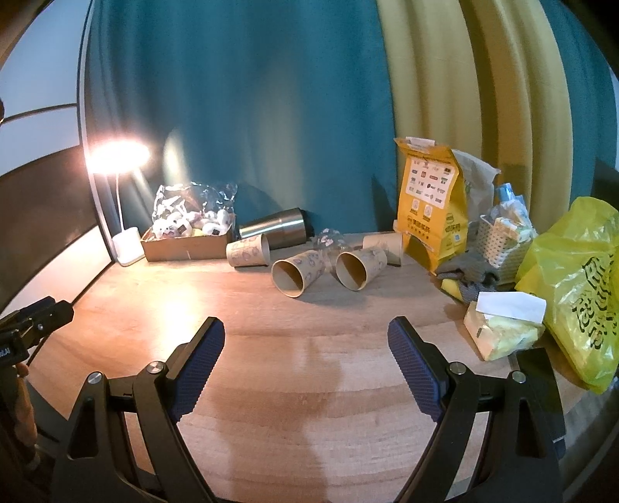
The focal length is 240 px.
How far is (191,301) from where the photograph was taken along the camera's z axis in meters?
0.415

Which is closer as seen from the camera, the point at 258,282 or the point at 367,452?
the point at 367,452

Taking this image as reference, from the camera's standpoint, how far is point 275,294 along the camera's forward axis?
0.430 m

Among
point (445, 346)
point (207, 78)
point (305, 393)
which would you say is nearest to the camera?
point (305, 393)

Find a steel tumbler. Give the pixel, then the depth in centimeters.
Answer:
(274, 228), 54.8 centimeters

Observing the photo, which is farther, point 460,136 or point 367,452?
point 460,136

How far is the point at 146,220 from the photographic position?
0.593 m

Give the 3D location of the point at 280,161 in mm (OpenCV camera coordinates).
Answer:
(-66, -230, 555)

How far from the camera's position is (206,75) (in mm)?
416

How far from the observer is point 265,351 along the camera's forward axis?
31.7 cm

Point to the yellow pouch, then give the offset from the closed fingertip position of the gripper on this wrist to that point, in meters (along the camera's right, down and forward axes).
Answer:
(430, 201), offset (0.235, -0.137, 0.278)

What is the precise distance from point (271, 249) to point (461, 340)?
44.7 cm

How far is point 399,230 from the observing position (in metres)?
0.523

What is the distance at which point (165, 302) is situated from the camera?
0.409m

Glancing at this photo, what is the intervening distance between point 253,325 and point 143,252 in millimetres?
458

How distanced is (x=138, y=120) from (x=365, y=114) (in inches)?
23.22

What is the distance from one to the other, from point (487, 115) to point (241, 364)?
795mm

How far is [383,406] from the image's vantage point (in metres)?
0.228

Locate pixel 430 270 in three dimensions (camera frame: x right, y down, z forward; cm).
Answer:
(25.6, 3.4, 45.0)
